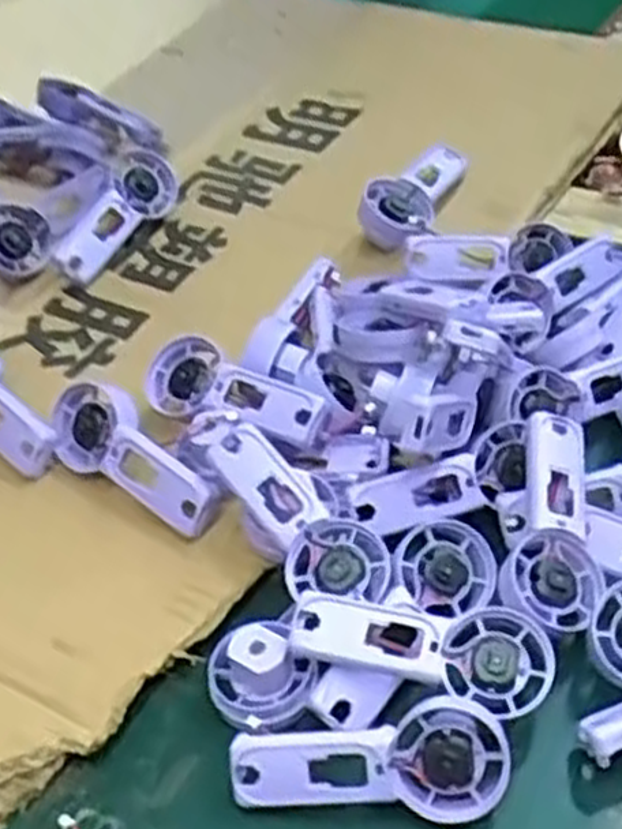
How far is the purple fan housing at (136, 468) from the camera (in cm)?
44.9
